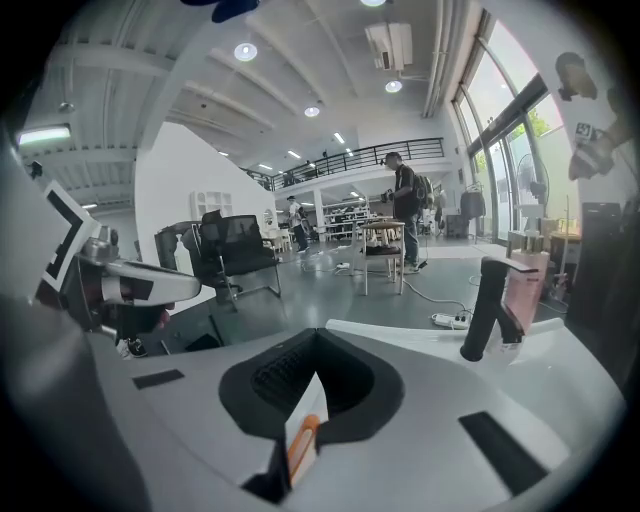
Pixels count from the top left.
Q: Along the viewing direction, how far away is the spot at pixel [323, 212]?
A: Its depth is about 625.5cm.
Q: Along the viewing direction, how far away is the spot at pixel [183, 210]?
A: Its depth is about 249.5cm.
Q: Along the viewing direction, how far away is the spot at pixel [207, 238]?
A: Its depth is about 175.3cm.
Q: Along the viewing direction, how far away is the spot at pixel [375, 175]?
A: Its depth is about 485.0cm.
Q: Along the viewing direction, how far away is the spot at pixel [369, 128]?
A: Its depth is about 466.9cm.
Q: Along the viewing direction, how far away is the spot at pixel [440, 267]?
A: Its depth is about 180.2cm.
